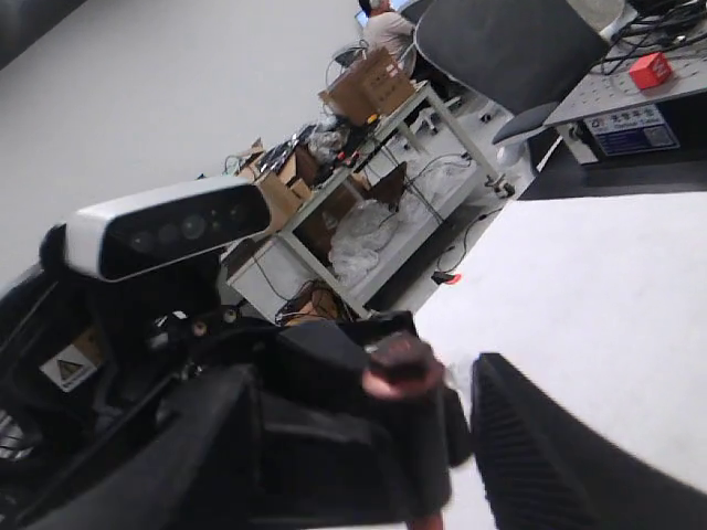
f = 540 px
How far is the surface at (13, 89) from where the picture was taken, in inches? 120.7 in
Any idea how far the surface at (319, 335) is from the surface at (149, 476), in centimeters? 11.3 cm
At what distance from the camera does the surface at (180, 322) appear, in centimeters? 23.2 cm
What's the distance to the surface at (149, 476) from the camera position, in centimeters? 7.8 cm
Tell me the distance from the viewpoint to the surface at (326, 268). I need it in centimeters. 244.3 cm
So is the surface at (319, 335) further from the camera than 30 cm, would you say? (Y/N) N
